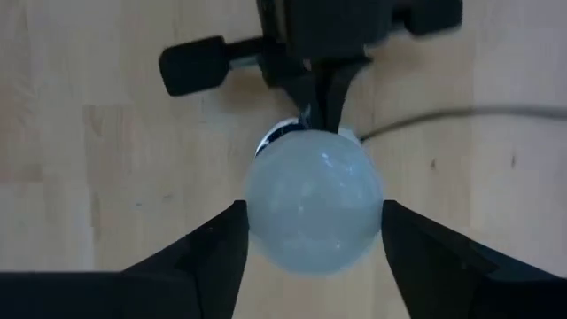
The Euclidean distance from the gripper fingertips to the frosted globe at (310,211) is 0.9 cm.
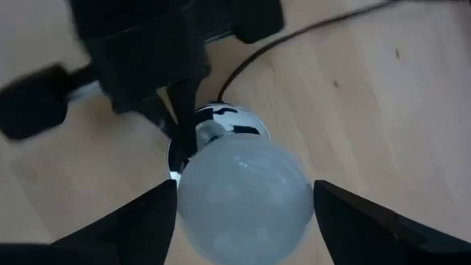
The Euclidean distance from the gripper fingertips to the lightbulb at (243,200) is 0.6 cm.
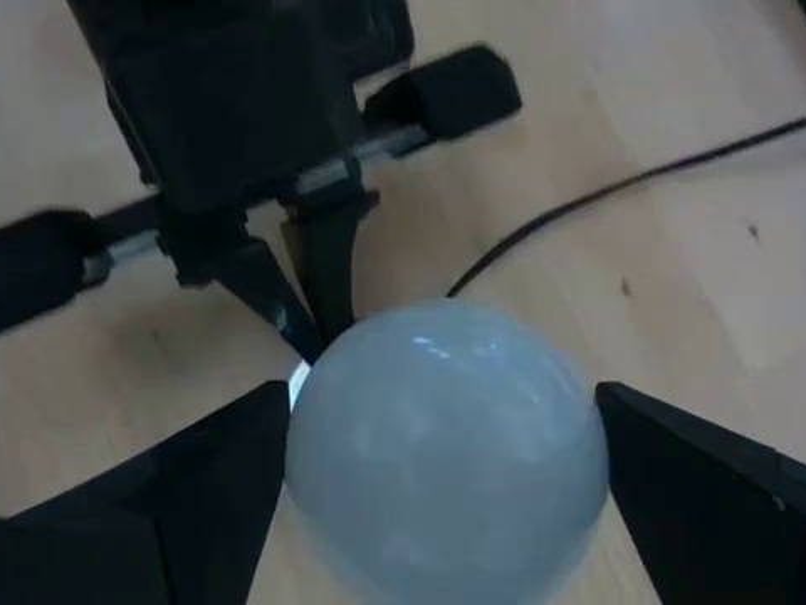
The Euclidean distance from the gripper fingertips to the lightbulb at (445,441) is 2.1 cm.
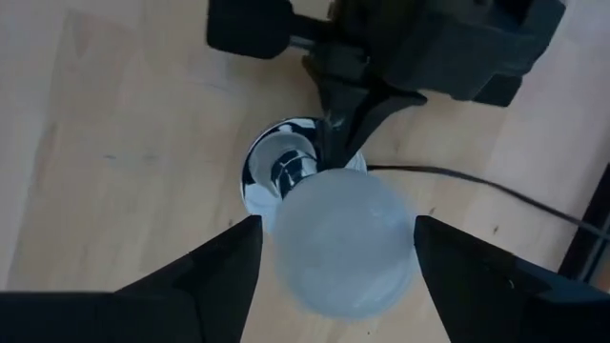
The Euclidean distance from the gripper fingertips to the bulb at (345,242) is 0.6 cm.
